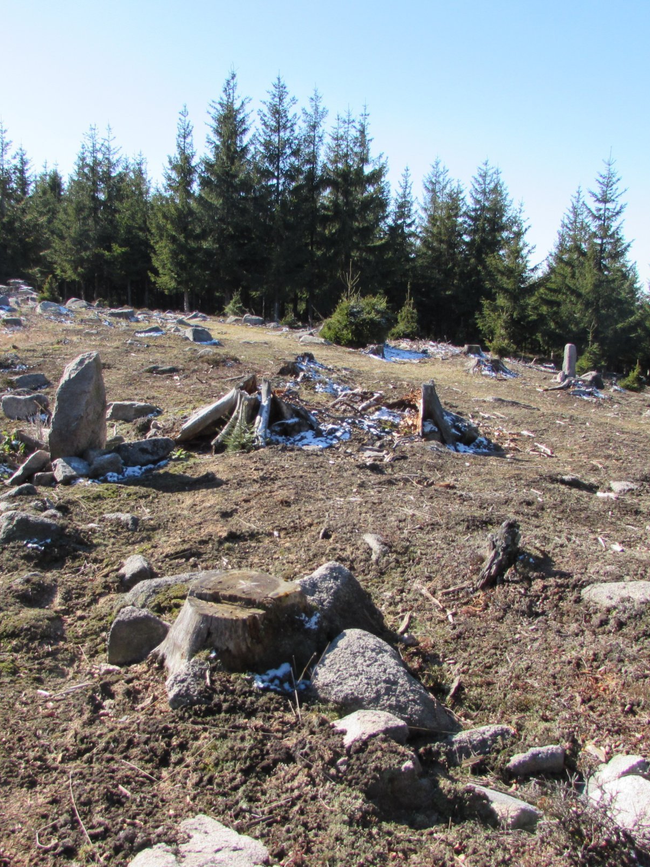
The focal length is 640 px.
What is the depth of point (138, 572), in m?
4.33
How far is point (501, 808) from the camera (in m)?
2.49
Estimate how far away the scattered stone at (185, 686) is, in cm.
299.0
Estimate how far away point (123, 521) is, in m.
5.23
